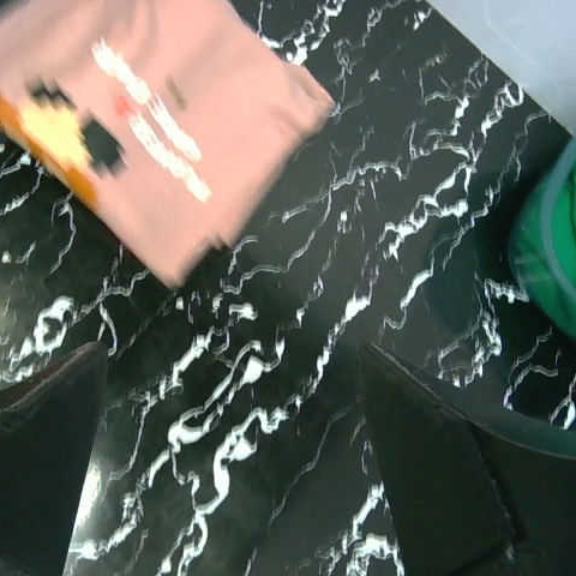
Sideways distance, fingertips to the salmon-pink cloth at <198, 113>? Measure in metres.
Left by 0.03 metres
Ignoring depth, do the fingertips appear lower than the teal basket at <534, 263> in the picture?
Yes
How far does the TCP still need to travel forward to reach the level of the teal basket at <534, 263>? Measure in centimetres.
21 centimetres
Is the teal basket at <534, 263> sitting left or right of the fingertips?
Right
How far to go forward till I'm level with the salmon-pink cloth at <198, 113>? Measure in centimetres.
26 centimetres
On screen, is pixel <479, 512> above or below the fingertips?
Below
